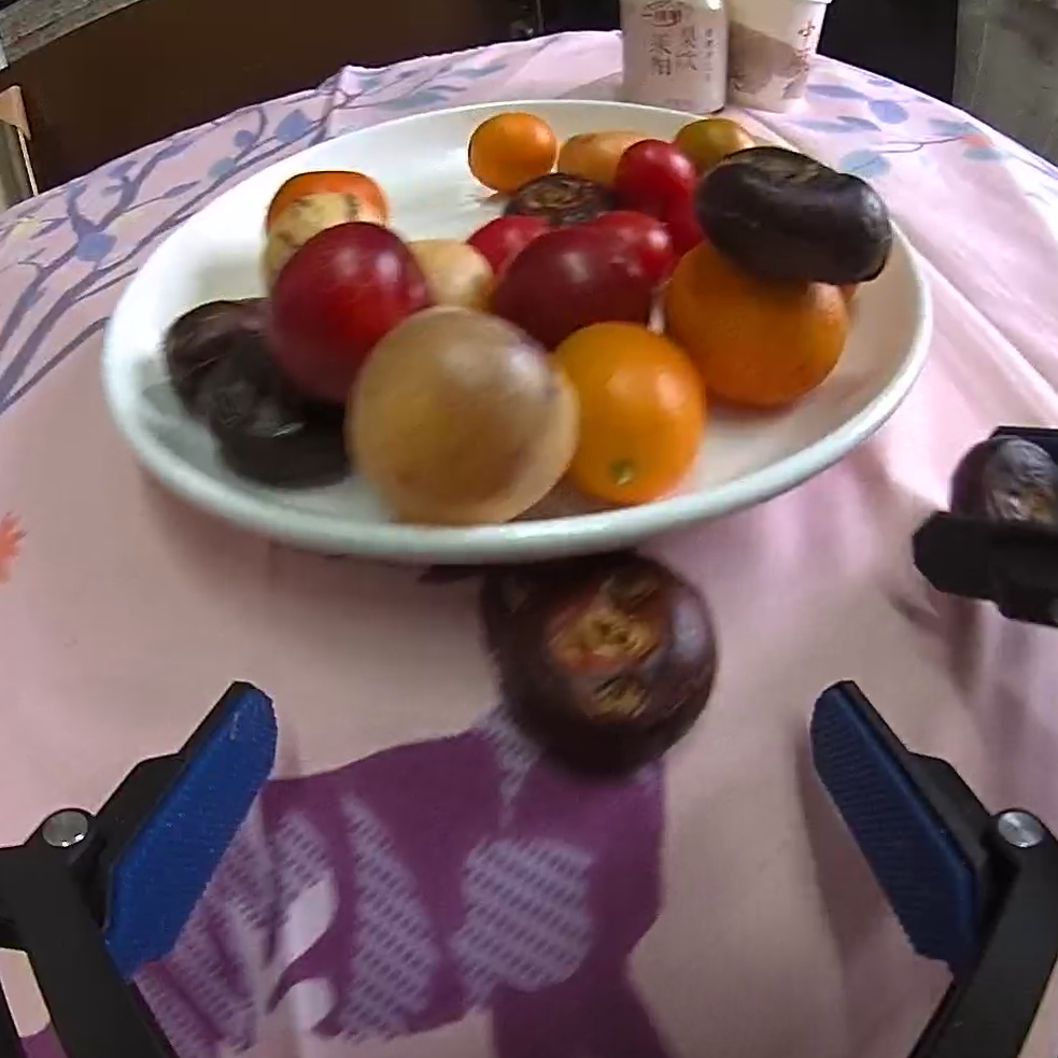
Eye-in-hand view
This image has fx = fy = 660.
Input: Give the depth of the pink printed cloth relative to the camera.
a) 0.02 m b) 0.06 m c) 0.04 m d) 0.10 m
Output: d)
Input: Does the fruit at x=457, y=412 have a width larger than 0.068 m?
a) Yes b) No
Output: b)
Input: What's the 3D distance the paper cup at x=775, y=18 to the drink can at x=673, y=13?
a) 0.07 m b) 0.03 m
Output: a)
